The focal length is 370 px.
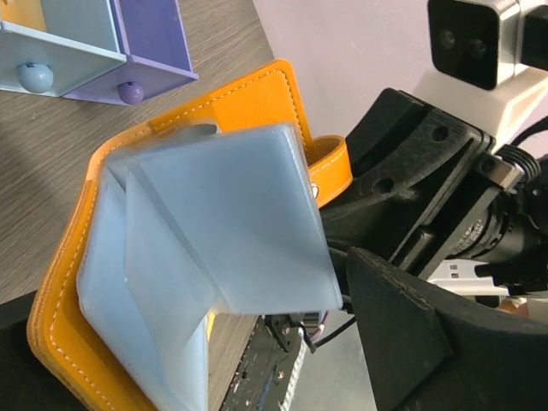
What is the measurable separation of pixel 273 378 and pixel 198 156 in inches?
16.61

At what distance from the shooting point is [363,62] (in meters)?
0.634

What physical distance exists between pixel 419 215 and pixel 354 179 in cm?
3.4

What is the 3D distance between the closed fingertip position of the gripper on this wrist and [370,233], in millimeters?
71

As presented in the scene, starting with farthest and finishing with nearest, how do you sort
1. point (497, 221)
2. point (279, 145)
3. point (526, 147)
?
point (526, 147) → point (497, 221) → point (279, 145)

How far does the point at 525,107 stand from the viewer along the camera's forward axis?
6.99 inches

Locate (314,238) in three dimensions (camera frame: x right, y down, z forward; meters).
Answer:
(0.012, 0.010, 0.115)

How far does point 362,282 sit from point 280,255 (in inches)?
1.24

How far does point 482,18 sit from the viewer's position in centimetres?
16.2

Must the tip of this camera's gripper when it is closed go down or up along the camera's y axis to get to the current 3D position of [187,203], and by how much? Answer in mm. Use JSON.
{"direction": "up", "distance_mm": 19}

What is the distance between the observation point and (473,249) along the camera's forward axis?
0.214 m

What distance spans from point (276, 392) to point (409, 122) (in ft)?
1.266

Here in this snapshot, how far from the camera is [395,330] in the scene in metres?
0.100

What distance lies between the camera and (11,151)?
0.748 ft

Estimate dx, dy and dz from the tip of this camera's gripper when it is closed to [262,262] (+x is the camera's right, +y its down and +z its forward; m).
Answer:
(0.008, 0.000, -0.030)

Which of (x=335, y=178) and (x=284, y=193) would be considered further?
(x=335, y=178)

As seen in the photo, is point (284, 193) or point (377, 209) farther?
point (377, 209)

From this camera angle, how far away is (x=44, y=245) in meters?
0.237

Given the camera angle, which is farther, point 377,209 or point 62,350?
point 377,209

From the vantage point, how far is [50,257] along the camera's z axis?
0.784 feet

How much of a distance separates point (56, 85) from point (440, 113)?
24.1cm

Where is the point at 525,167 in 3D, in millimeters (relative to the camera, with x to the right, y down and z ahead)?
(134, -20, 204)

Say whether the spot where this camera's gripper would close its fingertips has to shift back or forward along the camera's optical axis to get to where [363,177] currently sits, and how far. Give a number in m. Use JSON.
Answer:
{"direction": "forward", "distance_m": 0.027}

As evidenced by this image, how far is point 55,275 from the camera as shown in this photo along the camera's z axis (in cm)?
7.3

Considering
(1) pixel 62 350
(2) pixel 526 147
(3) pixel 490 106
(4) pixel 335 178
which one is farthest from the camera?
(2) pixel 526 147

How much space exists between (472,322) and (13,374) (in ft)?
0.278

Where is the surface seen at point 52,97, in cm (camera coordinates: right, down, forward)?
(-16.2, -7.9, 26.0)
